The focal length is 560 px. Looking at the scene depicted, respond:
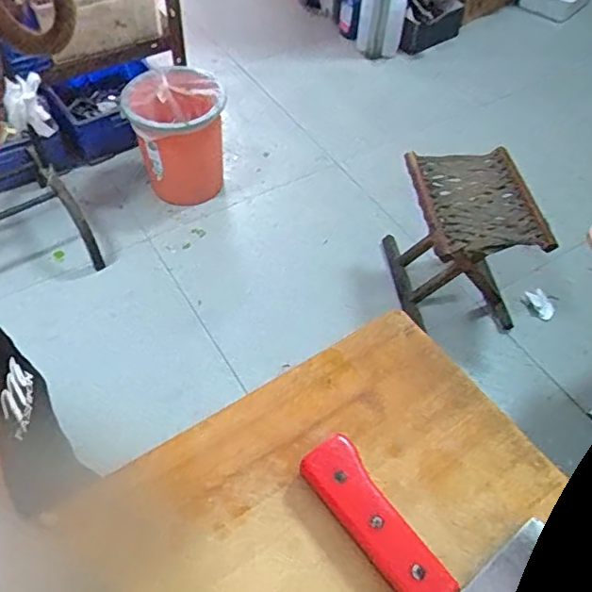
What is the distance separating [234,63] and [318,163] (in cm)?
50.2

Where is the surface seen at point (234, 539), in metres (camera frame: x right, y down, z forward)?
(-0.033, 0.129, 0.299)

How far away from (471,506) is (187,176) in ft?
4.248

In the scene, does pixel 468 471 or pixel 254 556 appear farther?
pixel 468 471

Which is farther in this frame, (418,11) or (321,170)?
(418,11)

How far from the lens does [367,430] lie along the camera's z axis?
33.9cm

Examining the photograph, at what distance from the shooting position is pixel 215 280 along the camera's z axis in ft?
4.410

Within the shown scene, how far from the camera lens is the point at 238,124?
1.604 meters

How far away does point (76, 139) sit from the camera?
1520 millimetres

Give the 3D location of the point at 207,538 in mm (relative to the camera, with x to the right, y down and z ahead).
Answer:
(-47, 129, 299)

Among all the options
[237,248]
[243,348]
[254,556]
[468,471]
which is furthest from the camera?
[237,248]

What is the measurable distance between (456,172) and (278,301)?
496mm

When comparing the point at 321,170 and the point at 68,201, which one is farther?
the point at 321,170

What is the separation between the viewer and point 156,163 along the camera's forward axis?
1.346 meters

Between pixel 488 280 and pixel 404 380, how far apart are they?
1019mm

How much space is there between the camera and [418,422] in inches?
13.46

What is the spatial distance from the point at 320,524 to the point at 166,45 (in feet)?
4.479

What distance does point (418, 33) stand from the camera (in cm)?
206.0

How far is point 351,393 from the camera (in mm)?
354

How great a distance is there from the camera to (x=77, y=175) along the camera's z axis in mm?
1501

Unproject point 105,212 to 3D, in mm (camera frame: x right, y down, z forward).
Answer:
(-500, -218, 1472)

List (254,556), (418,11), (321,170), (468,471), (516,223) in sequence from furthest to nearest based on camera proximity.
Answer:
(418,11) → (321,170) → (516,223) → (468,471) → (254,556)

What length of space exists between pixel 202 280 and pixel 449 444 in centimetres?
105.6
